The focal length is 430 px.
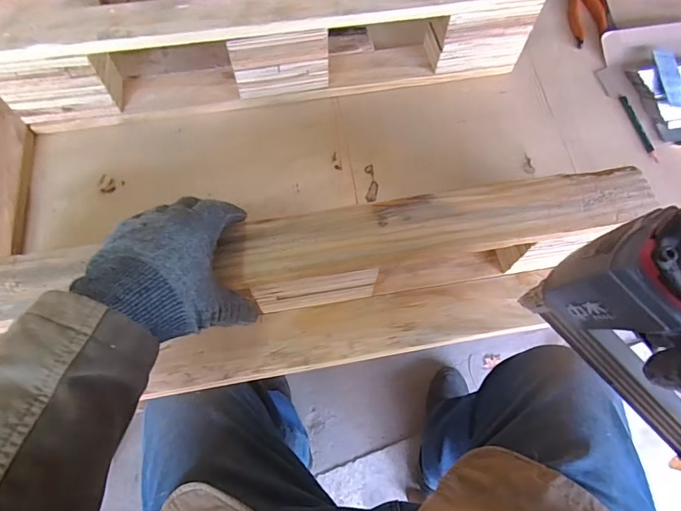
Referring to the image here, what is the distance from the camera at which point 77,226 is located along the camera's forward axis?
50.4cm

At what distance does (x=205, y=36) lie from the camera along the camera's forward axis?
472 millimetres

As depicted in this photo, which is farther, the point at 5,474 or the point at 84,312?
the point at 84,312

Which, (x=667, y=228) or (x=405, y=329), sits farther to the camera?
(x=405, y=329)

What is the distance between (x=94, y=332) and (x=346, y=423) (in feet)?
2.73

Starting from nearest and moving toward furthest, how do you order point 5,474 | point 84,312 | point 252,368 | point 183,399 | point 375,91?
point 5,474 < point 84,312 < point 252,368 < point 183,399 < point 375,91

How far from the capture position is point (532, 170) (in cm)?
55.5

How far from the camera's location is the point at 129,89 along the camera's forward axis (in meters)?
0.56

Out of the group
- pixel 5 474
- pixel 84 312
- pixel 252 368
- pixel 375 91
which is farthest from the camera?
pixel 375 91

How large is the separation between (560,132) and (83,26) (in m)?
0.59

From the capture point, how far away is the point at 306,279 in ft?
1.25

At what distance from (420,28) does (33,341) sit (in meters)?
0.60

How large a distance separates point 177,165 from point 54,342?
350 millimetres

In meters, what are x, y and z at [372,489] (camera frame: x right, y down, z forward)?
(0.070, 0.512, 0.937)

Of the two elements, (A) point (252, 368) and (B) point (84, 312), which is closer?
(B) point (84, 312)

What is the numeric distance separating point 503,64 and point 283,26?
0.31m

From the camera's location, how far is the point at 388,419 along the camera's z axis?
985 mm

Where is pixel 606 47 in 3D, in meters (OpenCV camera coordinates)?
(0.379, -0.297, 0.615)

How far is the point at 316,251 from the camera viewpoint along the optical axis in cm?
37.4

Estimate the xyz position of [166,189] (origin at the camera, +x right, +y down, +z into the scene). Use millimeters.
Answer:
(-218, -83, 532)

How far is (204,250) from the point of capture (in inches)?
12.69

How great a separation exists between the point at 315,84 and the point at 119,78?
10.18 inches

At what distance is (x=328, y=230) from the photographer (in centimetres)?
38.6
